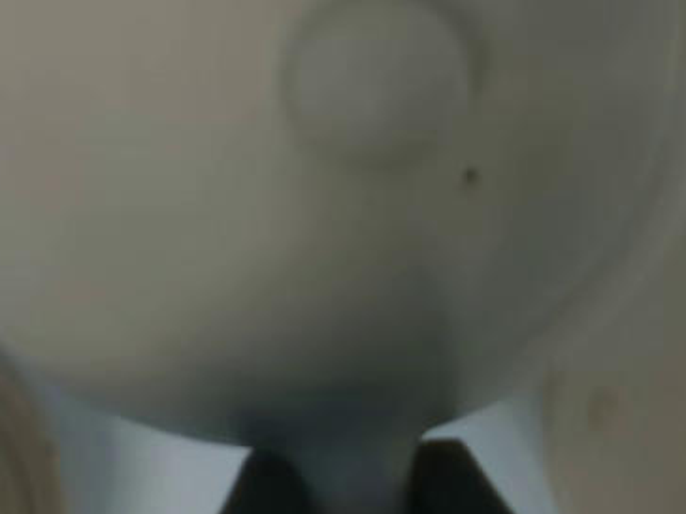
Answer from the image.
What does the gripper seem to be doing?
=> Reaching toward a pale, rounded object
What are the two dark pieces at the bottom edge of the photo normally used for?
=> They look like gripper fingertips, which are used for grasping and holding things.
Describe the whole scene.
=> This is a blurry close-up in which a large, pale, greyish-beige object with a curved edge fills most of the view. It has a faint round mark near the top and a small dark spot, with a shadow over its lower part. Two dark tips show at the bottom edge, with a bluish-white area behind them and tan areas at the lower left and right.
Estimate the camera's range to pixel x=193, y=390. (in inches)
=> 4.9 inches
